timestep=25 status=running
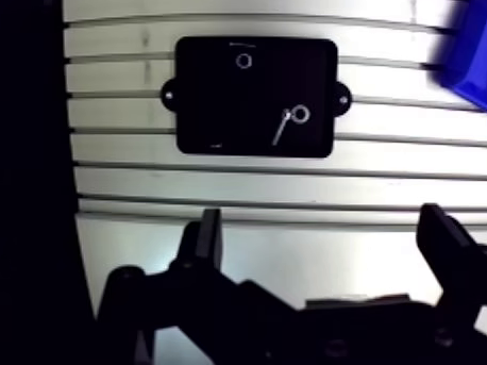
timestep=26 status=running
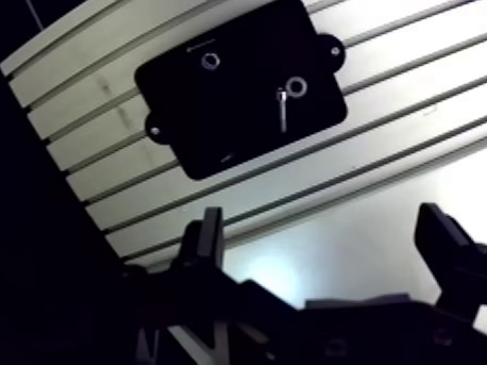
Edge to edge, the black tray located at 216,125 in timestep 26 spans fifteen centimetres.
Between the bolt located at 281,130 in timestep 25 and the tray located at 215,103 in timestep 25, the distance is nine centimetres.
